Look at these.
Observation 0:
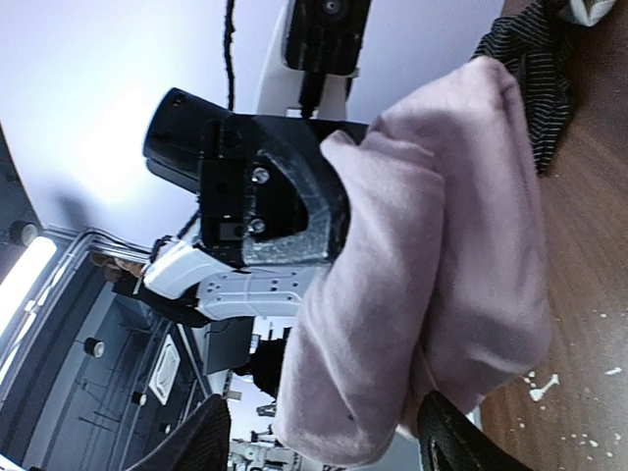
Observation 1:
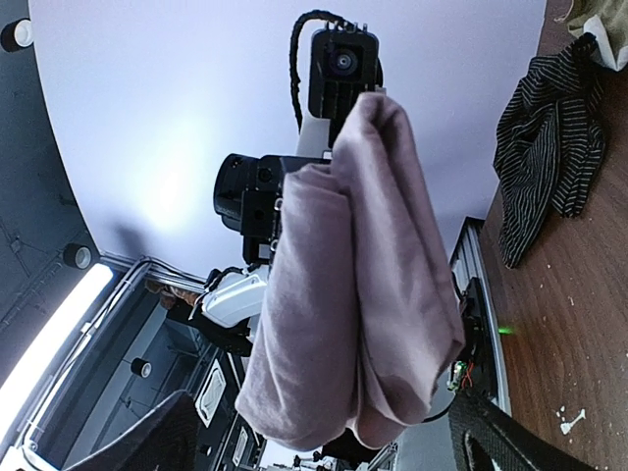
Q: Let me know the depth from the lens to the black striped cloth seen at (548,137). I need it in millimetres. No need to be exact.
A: 243
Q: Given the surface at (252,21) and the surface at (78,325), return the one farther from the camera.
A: surface at (78,325)
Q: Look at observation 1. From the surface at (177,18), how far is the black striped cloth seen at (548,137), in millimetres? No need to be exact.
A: 497
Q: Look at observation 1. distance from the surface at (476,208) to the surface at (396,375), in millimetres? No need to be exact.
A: 506
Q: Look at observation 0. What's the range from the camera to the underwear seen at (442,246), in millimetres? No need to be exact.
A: 77
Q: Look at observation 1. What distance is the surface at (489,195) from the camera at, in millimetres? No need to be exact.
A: 503
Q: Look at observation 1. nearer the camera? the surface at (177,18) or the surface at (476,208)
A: surface at (177,18)
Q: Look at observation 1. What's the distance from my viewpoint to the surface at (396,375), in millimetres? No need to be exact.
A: 92
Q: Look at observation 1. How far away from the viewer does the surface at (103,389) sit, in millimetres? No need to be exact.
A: 2469
